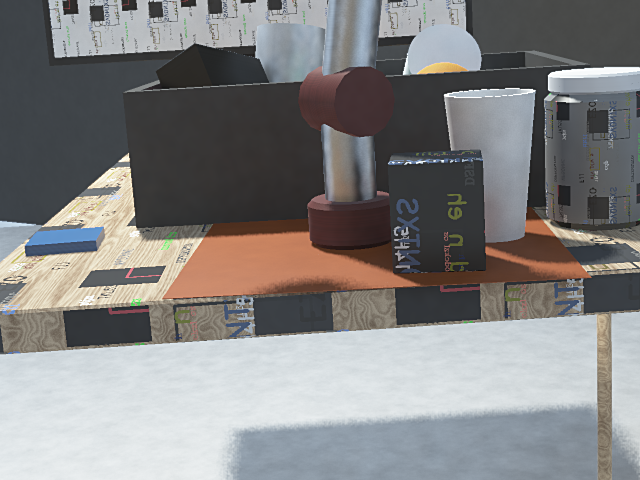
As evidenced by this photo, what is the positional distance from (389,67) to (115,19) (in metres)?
0.46

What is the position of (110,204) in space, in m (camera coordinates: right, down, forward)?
(-0.212, -0.036, 1.068)

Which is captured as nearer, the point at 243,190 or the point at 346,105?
the point at 346,105

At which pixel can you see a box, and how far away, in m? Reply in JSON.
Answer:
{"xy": [437, 211], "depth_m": 0.703}

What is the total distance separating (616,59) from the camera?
3528 millimetres

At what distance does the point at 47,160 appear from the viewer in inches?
211.16

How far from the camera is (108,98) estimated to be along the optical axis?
5.01m

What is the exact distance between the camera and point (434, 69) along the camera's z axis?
0.94m

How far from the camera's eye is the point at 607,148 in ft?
2.59

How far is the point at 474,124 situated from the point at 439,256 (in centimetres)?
11.6

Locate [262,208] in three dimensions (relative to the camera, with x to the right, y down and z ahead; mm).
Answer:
(-51, -28, 927)

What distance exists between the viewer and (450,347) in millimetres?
3132

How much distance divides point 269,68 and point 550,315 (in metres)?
0.50

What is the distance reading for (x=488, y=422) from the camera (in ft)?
8.39

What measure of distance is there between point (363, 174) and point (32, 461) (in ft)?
6.34

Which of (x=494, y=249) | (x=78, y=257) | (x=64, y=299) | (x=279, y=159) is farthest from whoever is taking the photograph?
(x=279, y=159)

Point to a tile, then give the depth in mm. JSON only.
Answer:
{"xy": [65, 241], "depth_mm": 853}

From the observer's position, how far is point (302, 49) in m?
1.08

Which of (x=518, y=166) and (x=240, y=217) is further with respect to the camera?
(x=240, y=217)
